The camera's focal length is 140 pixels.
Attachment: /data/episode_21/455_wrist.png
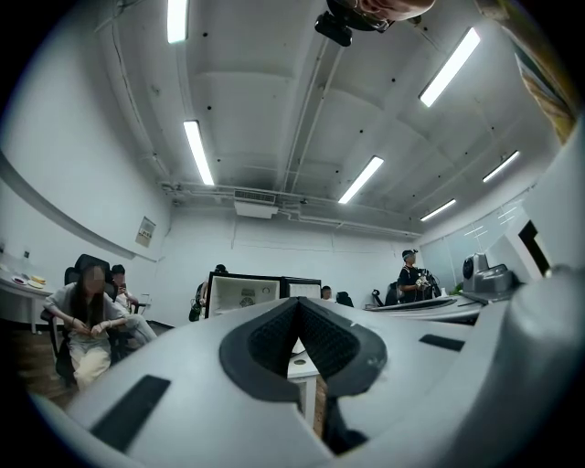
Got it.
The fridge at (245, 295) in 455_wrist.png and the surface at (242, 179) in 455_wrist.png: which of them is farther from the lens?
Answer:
the surface at (242, 179) in 455_wrist.png
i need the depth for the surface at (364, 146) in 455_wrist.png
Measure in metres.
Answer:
around 2.23 metres
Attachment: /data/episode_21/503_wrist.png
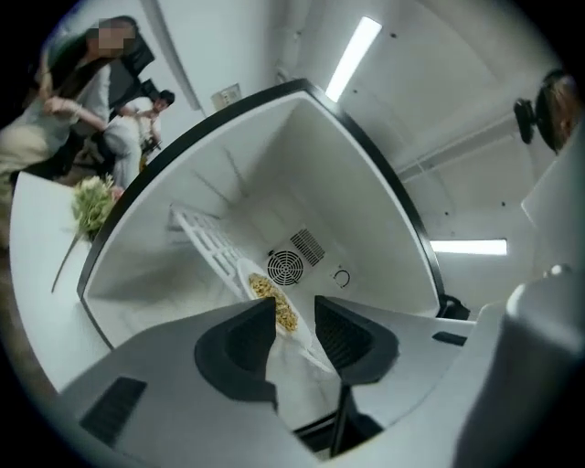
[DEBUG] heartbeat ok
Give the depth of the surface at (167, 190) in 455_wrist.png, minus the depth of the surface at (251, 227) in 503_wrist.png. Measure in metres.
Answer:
2.15 metres
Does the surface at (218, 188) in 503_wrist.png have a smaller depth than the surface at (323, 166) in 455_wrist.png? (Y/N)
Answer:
Y
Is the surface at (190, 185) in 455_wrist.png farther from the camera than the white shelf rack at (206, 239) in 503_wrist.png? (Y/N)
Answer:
Y
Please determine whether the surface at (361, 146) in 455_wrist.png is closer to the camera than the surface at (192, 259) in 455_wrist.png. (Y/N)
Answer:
Y
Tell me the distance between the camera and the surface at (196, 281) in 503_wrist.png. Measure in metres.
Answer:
around 0.26 metres
